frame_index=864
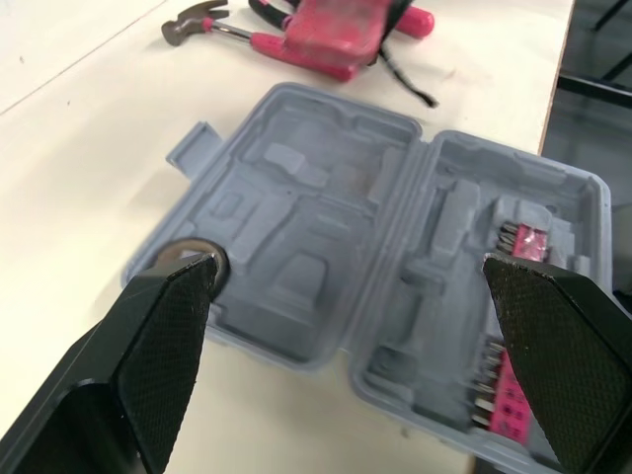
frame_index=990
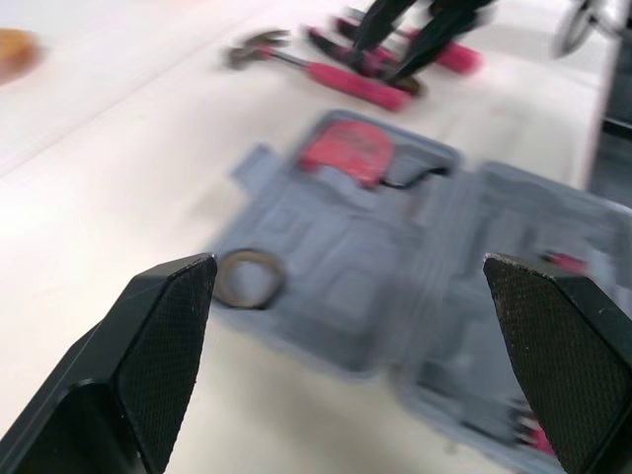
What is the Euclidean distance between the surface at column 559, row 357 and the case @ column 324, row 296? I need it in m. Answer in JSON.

{"estimate_m": 0.167}

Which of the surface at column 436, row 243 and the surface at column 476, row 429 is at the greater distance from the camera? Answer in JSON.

{"estimate": "surface at column 436, row 243"}

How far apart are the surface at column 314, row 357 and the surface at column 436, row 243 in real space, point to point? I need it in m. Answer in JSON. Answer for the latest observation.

{"estimate_m": 0.109}

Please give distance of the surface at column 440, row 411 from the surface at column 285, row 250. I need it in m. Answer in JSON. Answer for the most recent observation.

{"estimate_m": 0.127}

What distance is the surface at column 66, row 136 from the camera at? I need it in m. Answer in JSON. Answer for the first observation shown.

{"estimate_m": 0.289}

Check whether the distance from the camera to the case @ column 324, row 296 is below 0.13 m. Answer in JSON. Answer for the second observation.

{"estimate": false}

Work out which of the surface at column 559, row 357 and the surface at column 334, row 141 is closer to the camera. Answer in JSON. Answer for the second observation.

{"estimate": "surface at column 559, row 357"}

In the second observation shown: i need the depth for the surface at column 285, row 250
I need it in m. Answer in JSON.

{"estimate_m": 0.250}

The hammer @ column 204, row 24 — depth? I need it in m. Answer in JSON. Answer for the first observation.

{"estimate_m": 0.364}

